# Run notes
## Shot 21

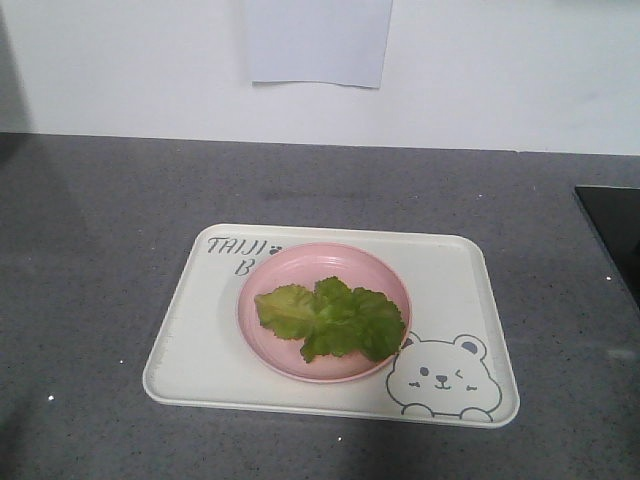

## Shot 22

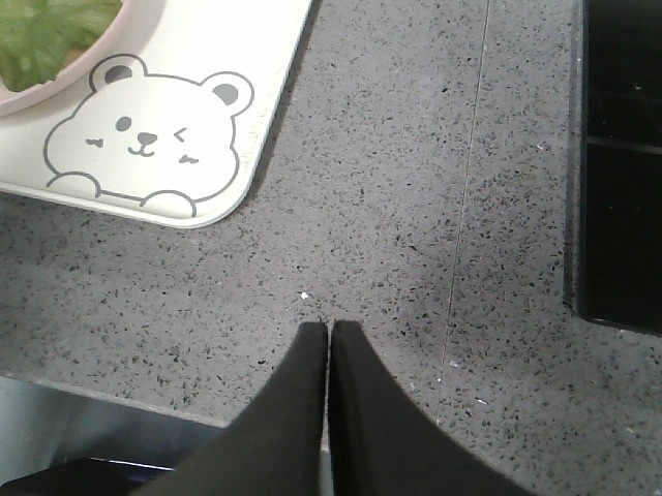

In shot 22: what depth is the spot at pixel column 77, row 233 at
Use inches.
10.7
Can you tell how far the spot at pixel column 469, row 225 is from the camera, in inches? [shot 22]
10.5
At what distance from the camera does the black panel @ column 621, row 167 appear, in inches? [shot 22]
10.8
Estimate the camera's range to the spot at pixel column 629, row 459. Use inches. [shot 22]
8.5
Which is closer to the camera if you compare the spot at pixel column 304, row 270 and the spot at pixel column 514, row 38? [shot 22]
spot at pixel column 304, row 270
